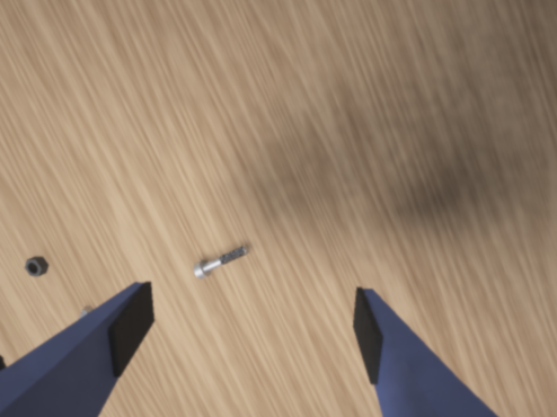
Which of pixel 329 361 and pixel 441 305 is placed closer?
pixel 441 305

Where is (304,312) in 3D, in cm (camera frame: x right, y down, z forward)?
(1.7, 6.6, 21.8)

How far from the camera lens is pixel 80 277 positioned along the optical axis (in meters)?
0.250

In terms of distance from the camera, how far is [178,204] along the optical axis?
22.0 cm

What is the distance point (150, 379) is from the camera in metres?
0.258

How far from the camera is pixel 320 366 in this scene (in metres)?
0.225

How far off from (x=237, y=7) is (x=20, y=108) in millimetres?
160

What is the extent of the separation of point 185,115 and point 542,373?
0.257 meters

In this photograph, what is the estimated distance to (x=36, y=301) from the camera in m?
0.264

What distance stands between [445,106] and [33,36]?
249 mm

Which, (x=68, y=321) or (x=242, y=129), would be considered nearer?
(x=242, y=129)

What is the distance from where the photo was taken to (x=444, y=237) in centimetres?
19.0

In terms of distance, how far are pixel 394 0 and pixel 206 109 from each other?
11.4 centimetres

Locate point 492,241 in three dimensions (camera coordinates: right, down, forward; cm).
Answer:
(11.6, 1.8, 18.5)

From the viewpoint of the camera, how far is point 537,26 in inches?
6.25

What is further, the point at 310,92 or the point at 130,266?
the point at 130,266

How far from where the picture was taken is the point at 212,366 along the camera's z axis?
0.798 feet
